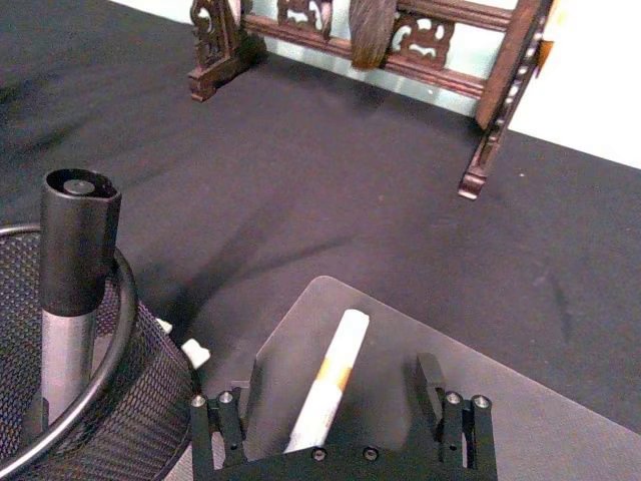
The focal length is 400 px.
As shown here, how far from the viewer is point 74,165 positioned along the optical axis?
30.5 centimetres

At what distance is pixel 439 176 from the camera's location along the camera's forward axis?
0.979 ft

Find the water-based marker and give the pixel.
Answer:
(329, 377)

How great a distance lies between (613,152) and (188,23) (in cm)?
44.7

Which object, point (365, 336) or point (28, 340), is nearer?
point (28, 340)

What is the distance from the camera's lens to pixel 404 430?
0.616ft

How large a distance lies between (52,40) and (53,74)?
0.248 ft

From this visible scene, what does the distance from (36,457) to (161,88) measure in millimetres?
344

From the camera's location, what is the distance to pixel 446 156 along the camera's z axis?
0.312 m

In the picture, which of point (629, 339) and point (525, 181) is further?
point (525, 181)

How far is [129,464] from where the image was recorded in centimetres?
15.1

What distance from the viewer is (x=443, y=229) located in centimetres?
26.6

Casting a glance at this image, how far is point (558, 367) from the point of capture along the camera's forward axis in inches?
8.19

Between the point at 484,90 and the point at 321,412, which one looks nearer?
the point at 321,412

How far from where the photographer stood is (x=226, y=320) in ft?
0.739

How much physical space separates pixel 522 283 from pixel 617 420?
82 mm

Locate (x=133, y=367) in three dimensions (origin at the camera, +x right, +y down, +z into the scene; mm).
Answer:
(-66, 45, 140)

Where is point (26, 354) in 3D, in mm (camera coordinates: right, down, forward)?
(-130, 51, 174)
